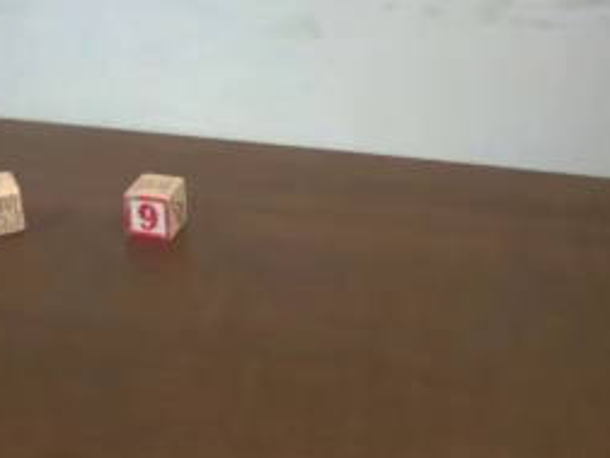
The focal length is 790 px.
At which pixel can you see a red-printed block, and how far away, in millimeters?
(156, 204), 488 millimeters

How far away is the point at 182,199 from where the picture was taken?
506 millimetres

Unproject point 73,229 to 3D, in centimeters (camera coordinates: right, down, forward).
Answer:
(-14.9, 0.0, 50.6)

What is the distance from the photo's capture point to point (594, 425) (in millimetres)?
366

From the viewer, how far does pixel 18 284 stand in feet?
1.47

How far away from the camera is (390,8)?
574 millimetres

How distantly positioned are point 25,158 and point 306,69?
22.4 centimetres

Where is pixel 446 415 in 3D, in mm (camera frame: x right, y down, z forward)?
(67, 88, 369)

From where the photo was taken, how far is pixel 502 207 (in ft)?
1.84

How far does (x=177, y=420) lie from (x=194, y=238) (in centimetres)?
16.7

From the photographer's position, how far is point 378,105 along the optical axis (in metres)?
0.61

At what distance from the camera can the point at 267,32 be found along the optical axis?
23.49 inches

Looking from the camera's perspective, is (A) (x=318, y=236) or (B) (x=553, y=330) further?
(A) (x=318, y=236)

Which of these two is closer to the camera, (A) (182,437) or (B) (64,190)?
(A) (182,437)

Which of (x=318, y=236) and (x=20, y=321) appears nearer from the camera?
(x=20, y=321)

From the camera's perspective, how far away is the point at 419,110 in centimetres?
60.9

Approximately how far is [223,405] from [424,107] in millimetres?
324

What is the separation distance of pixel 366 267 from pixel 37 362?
0.20 m
